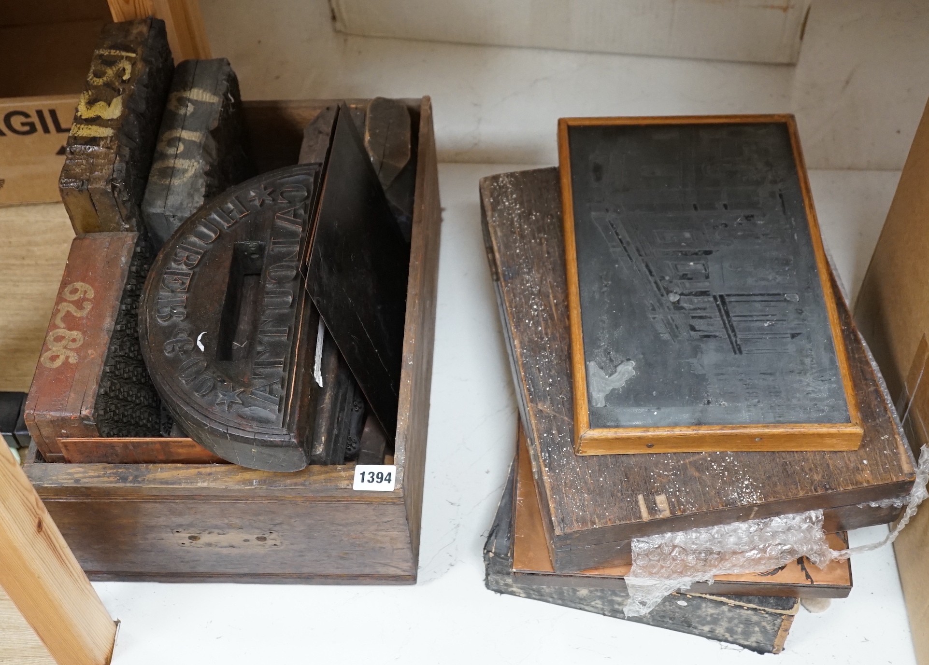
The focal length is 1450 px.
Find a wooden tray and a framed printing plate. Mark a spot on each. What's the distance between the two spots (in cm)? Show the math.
Wooden tray: at (267, 502), depth ≈ 113.2 cm
Framed printing plate: at (698, 290), depth ≈ 120.6 cm
Gap across the image ≈ 38.5 cm
Depth gap = 120.6 - 113.2 = 7.4 cm
Distance = sqrt(gap across the image^2 + depth gap^2) = sqrt(38.5^2 + 7.4^2) = 39.2 cm
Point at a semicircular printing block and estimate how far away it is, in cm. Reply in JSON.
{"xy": [240, 323], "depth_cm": 119.6}
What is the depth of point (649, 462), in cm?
115.0
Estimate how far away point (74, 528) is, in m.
1.19
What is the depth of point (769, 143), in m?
1.29
